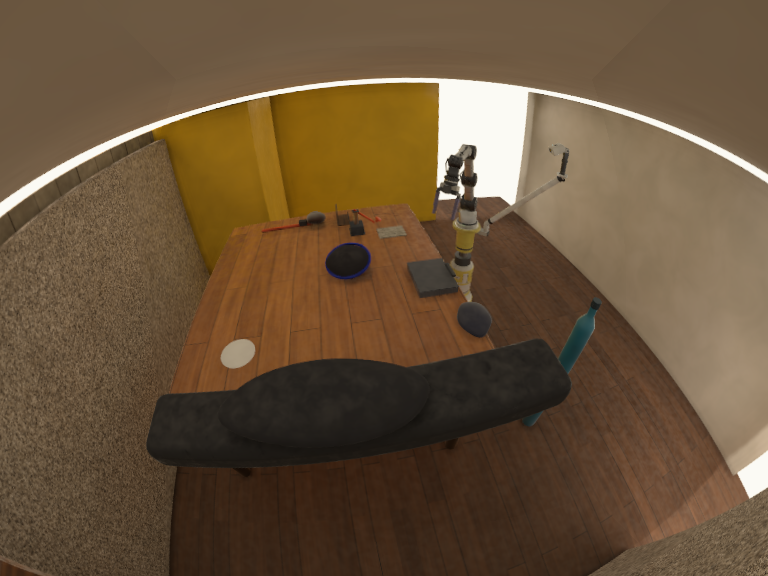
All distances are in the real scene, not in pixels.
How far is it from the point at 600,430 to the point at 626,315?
1.29 meters

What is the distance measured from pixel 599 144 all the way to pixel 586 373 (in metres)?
2.07

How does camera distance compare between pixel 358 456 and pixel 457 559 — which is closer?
pixel 358 456

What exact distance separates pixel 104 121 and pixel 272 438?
0.77 meters

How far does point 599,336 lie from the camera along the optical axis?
7.025 feet

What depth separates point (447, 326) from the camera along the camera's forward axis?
1.33 meters

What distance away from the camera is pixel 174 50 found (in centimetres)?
6.8

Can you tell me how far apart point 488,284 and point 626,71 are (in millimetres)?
2770

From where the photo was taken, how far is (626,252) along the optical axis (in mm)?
2156

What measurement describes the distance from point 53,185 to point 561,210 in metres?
4.21

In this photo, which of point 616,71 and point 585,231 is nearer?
point 616,71

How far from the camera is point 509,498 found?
129.8cm

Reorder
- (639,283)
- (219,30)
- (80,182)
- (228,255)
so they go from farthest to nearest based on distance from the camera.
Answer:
1. (639,283)
2. (228,255)
3. (80,182)
4. (219,30)

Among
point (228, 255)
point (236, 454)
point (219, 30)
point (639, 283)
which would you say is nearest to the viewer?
point (219, 30)

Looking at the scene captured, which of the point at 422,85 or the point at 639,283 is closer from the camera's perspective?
the point at 639,283

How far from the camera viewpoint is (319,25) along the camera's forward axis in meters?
0.09

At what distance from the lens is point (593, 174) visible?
2.37 m

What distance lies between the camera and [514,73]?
0.41 m

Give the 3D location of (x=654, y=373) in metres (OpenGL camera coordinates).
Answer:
(2.204, -0.697, -1.757)

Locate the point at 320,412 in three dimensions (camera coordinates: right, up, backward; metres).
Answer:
(-0.165, -0.324, -0.746)

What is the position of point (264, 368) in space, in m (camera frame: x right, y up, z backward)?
(-0.493, -0.332, -1.177)

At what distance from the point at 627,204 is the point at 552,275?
107.2 centimetres

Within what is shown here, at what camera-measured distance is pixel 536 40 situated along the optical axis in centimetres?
9.9
